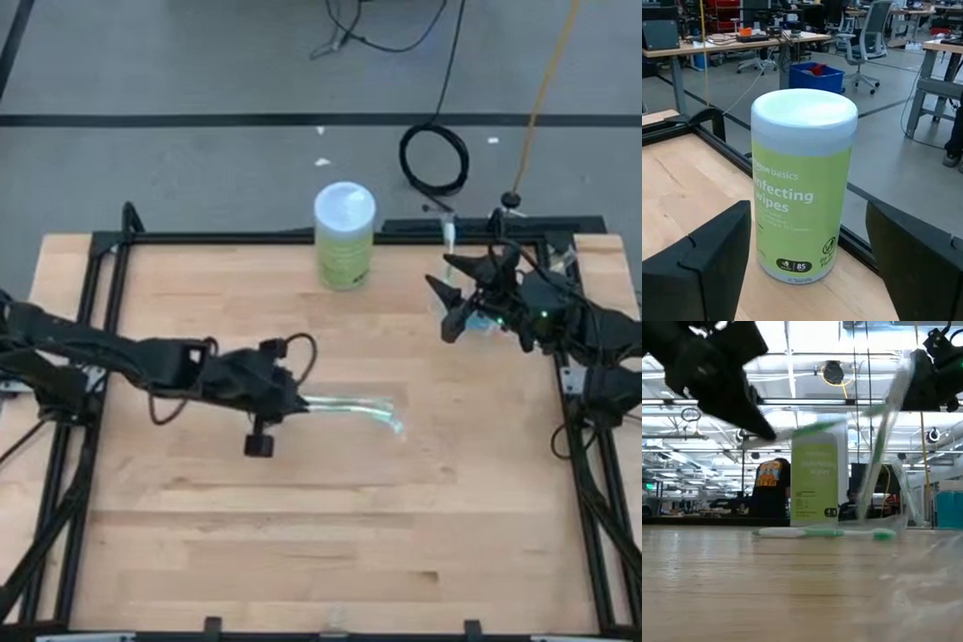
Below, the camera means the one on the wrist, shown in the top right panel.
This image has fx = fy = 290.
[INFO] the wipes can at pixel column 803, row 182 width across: 94 mm
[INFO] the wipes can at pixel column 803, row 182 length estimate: 227 mm
